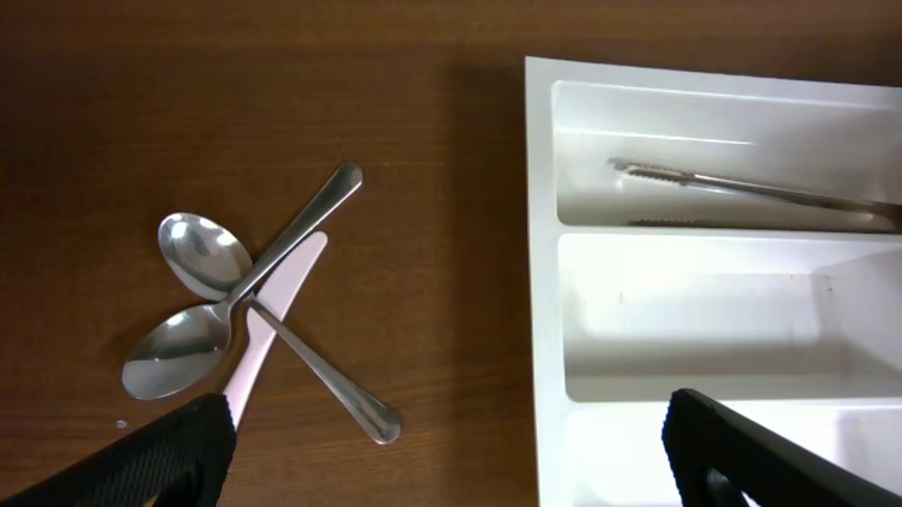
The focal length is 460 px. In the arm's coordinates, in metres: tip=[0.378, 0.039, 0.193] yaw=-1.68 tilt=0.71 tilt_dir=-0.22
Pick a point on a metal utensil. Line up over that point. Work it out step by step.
Metal utensil: at (183, 347)
Where the gripper would land: (420, 385)
Offset right in the image ≈ -0.141 m
Offset up in the image ≈ 0.021 m
Image right, in the arm's axes = (cos(yaw), sin(yaw)) = (cos(-1.68), sin(-1.68)) = (-0.109, -0.994)
Image up, in the arm's axes = (-sin(yaw), cos(yaw)) = (0.994, -0.109)
Move = offset right * image right + offset up * image up = -0.141 * (-0.109, -0.994) + 0.021 * (0.994, -0.109) = (0.036, 0.138) m
New position = tip + move = (0.378, 0.039) + (0.036, 0.138) = (0.414, 0.177) m
Length of the move = sqrt(0.036^2 + 0.138^2) = 0.143 m
Lined up to begin with (within 0.02 m)? 0.143 >= 0.02, so no
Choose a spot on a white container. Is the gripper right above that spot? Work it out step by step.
White container: at (750, 316)
Where the gripper would land: (420, 385)
Offset right in the image ≈ 0.234 m
Offset up in the image ≈ 0.049 m
Image right, in the arm's axes = (cos(yaw), sin(yaw)) = (cos(-1.68), sin(-1.68)) = (-0.109, -0.994)
Image up, in the arm's axes = (-sin(yaw), cos(yaw)) = (0.994, -0.109)
Move = offset right * image right + offset up * image up = 0.234 * (-0.109, -0.994) + 0.049 * (0.994, -0.109) = (0.023, -0.238) m
New position = tip + move = (0.378, 0.039) + (0.023, -0.238) = (0.401, -0.199) m
Length of the move = sqrt(0.023^2 + (-0.238)^2) = 0.239 m
Lined up (within 0.02 m)? 0.239 >= 0.02, so no
